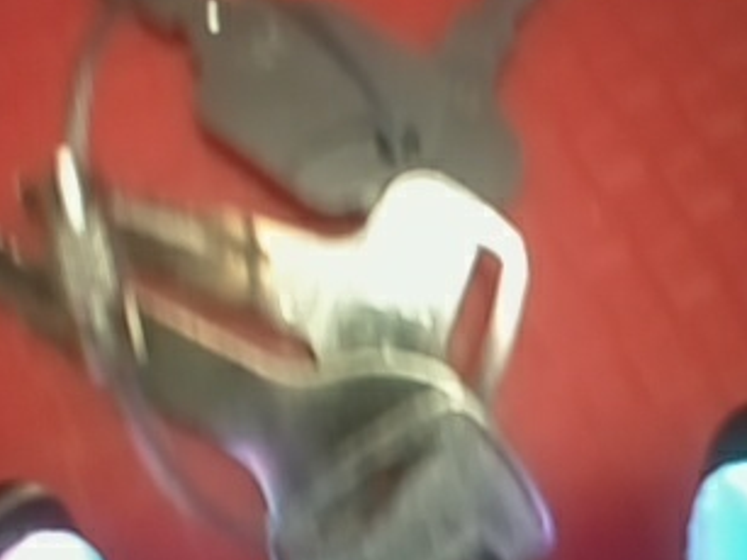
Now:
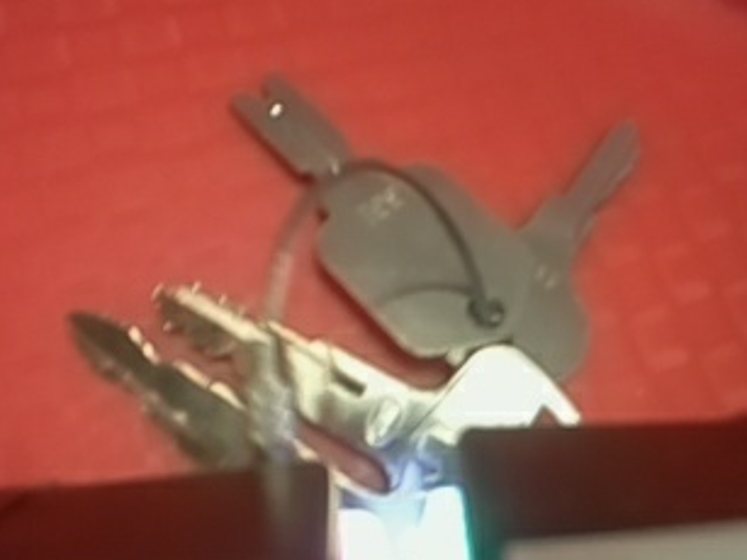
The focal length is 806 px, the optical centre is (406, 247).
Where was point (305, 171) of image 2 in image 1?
[171, 27]
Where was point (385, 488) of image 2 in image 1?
[314, 368]
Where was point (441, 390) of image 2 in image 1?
[355, 238]
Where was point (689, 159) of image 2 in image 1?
out of view
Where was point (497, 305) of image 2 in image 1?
[410, 135]
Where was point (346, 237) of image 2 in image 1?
[226, 89]
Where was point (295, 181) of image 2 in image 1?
[164, 39]
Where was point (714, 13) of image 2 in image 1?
out of view
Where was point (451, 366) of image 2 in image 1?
[363, 208]
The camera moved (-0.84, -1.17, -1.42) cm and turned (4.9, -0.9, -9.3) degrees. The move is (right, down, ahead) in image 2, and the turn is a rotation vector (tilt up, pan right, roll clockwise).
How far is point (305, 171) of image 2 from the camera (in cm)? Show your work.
Same point in image 1: (171, 27)
Lens distortion: small
Without the rotation = (171, 27) rotated by (-4.9, 0.9, 9.3) degrees = (222, 67)
Parallax in y = 67 - 171 = -104 px
Pixels from centre = 67 - 247 = -180 px
Depth = (focal length * move down - pixels from centre * move ahead) / parallax = (806 * (-1.17) - (-180) * (-1.42)) / (-104) = (-943.02 - 255.6) / (-104) = -1198.62 / (-104) = 11.5 cm
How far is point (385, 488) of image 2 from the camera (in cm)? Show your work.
Same point in image 1: (314, 368)
Lens distortion: small
Without the rotation = (314, 368) rotated by (-4.9, 0.9, 9.3) degrees = (301, 423)
Parallax in x = 301 - 385 = -84 px
Pixels from centre = 301 - 406 = -105 px
Depth = (focal length * move right - pixels from centre * move ahead) / parallax = (806 * (-0.84) - (-105) * (-1.42)) / (-84) = (-677.04 - 149.1) / (-84) = -826.14 / (-84) = 9.8 cm
